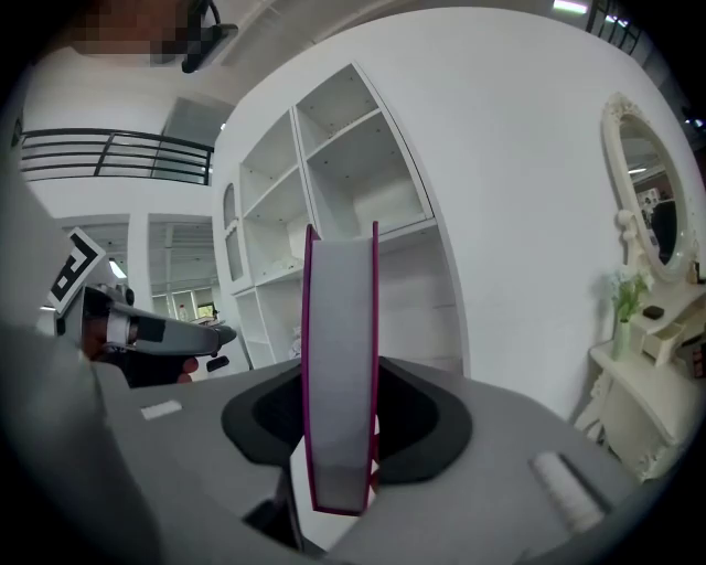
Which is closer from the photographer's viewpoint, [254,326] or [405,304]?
[405,304]

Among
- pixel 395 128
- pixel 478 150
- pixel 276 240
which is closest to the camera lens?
pixel 395 128

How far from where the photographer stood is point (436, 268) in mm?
506

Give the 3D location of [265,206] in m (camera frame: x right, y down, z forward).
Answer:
(-0.364, -0.299, 0.625)

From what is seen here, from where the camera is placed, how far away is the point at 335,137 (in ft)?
1.218

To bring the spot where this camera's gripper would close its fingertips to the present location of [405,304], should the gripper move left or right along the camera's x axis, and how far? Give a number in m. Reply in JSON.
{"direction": "right", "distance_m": 0.198}

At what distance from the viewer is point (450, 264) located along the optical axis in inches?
11.22

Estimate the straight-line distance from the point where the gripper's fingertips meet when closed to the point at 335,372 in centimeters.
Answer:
2.7

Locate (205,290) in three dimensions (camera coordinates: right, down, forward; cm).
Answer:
(-570.2, 50.0, 526.7)

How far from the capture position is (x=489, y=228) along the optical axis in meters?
0.411

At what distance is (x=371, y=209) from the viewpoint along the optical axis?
1.957ft

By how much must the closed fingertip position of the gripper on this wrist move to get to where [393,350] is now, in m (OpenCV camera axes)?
(0.170, 0.233, 0.511)

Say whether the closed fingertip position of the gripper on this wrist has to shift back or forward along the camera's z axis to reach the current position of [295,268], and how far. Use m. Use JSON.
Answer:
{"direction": "forward", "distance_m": 0.394}

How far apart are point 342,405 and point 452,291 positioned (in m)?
0.523

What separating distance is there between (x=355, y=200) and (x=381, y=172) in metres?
0.143

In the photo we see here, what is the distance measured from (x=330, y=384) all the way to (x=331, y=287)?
52 mm

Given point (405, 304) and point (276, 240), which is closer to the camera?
point (405, 304)

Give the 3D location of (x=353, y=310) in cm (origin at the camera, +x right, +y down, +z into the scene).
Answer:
(0.1, 1.7, 8.4)

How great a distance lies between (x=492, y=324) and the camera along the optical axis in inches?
16.88

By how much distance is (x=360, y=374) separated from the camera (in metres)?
0.082

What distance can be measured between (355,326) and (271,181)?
3.323ft

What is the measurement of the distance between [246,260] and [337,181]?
1.611 feet

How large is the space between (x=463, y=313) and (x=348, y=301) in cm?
30.3

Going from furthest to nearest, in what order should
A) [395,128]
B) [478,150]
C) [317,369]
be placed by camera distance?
1. [478,150]
2. [395,128]
3. [317,369]

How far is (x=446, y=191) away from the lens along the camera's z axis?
46.2 cm

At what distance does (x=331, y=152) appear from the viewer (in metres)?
0.425

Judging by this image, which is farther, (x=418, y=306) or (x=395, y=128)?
(x=418, y=306)
